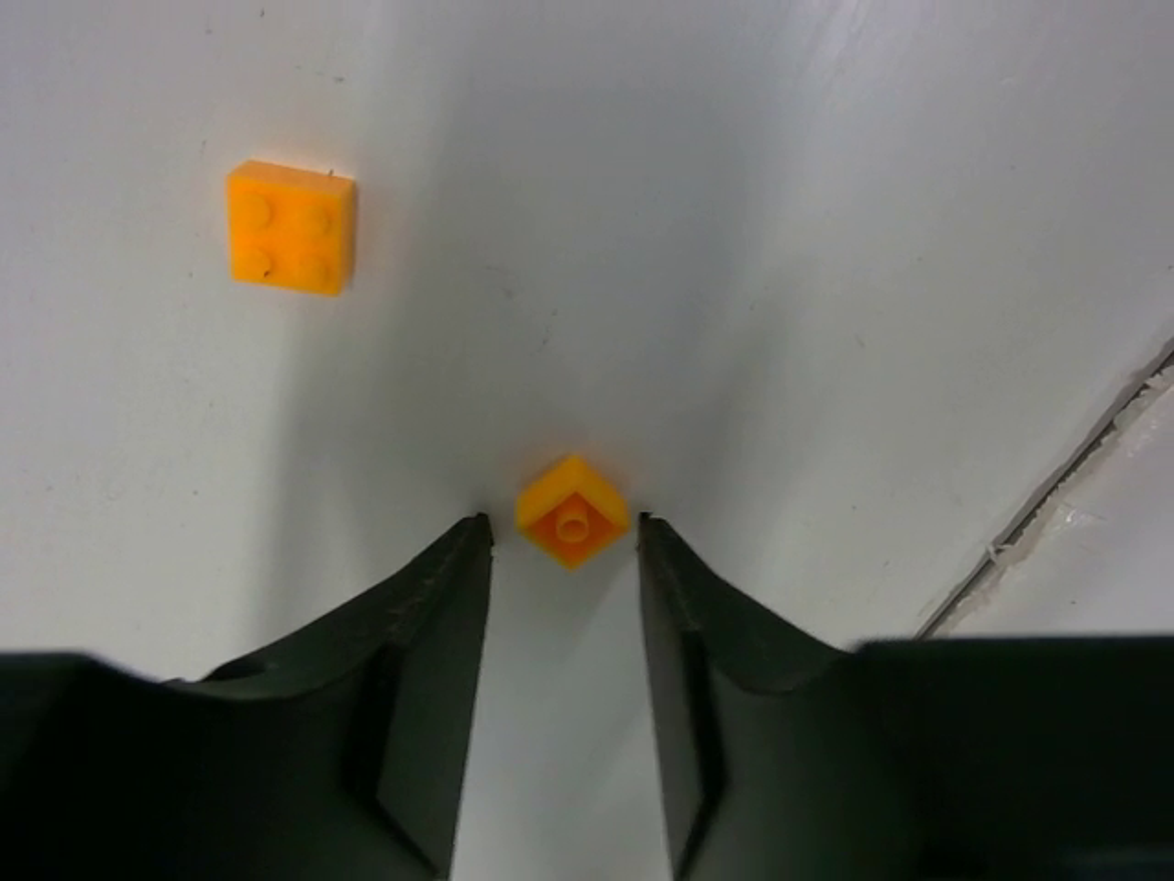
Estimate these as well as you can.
1.7 in wide hole, the small orange lego @ (x=569, y=512) pass or not
Yes or no? Answer: Yes
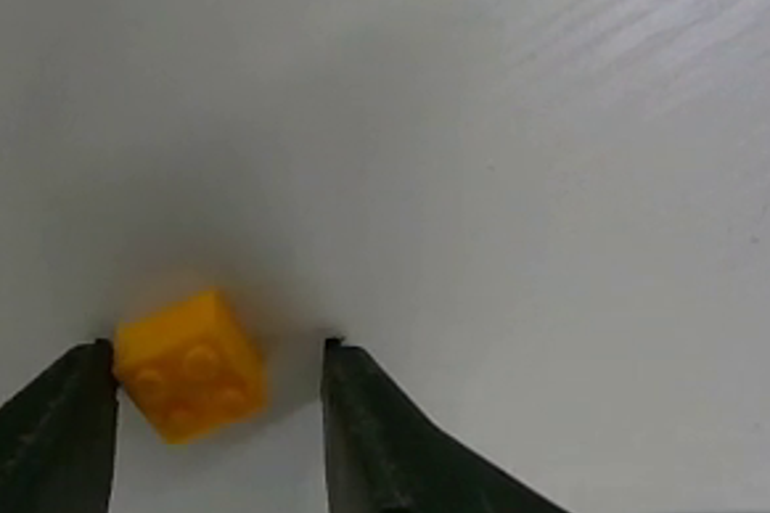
0.3 in wide hole, the small orange brick pass or not
Yes or no? Answer: No
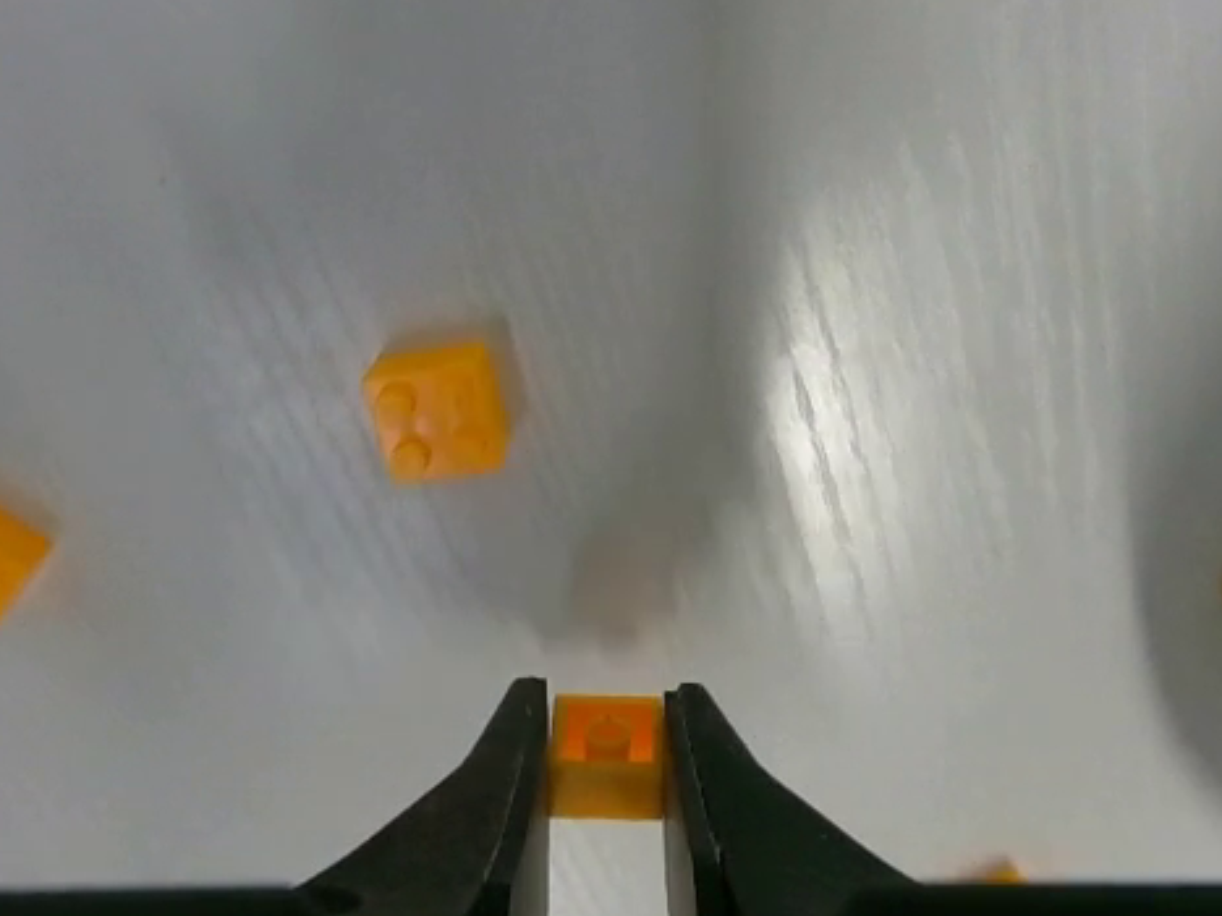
2 in wide hole, the small block @ (x=433, y=399) pass or not
Yes or no? Answer: Yes
